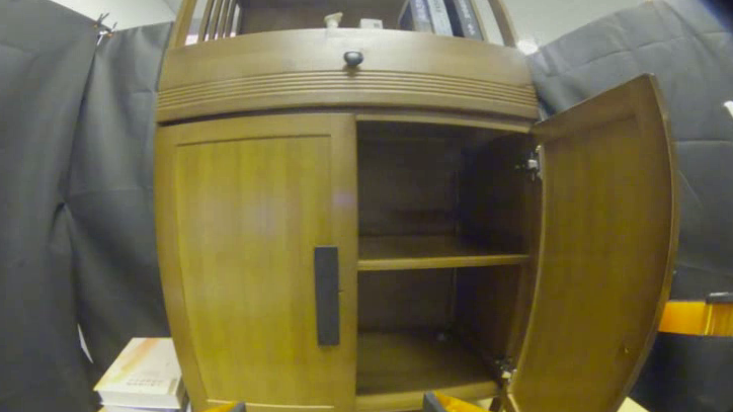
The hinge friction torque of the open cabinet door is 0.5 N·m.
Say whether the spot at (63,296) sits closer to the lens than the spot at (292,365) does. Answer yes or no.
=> no
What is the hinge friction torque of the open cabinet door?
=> 0.5 N·m
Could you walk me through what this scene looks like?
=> A brown wooden cabinet stands in front of dark cloth drapes, with its right door swung open to show two empty-looking shelf spaces and its left door shut. Above the doors is a panel with a dark round knob, and some items sit on the open shelf over it. A stack of books or boxes with a pale cover sits at the lower left, and orange-tipped gripper fingers peek in at the bottom edge.
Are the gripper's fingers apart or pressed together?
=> The gripper is open, with its two fingers apart at the bottom edge.
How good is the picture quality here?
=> The image is a bit soft and distorted by a wide-angle lens, but it is lit well enough to make things out.
